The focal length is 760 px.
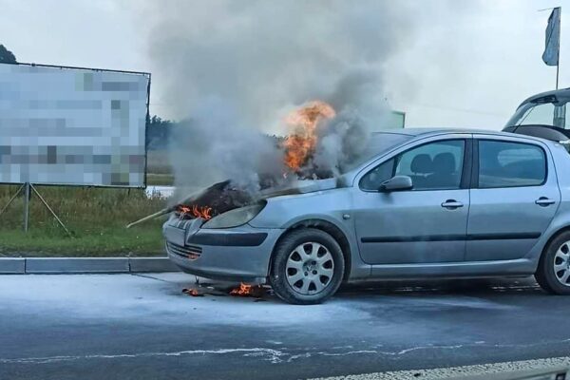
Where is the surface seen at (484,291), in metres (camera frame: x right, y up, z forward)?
(2.01, -1.02, 7.65)

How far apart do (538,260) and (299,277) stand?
2.41m

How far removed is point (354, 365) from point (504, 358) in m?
1.02

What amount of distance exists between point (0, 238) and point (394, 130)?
193 inches

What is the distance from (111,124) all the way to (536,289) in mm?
5871

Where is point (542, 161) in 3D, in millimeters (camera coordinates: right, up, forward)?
(2489, 280, 7328)

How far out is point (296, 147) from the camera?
23.1ft

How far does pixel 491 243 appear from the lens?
6.94 meters

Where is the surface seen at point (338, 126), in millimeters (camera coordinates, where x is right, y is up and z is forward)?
(500, 588, 7070)

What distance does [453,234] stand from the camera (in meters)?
6.80

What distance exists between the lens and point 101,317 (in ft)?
19.5

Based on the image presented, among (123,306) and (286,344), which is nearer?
(286,344)

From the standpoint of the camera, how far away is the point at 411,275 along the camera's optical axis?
6793 mm

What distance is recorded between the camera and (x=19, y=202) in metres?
11.1

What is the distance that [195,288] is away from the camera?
23.9ft

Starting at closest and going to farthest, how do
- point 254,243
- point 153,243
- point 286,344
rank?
1. point 286,344
2. point 254,243
3. point 153,243

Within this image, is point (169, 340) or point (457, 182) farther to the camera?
point (457, 182)

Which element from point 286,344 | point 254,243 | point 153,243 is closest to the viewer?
point 286,344

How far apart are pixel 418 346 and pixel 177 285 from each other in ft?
9.63

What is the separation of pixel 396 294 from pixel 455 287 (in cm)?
87

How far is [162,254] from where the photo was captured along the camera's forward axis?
8.68 meters

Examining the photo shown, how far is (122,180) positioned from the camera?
10391 mm

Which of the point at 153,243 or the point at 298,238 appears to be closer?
the point at 298,238
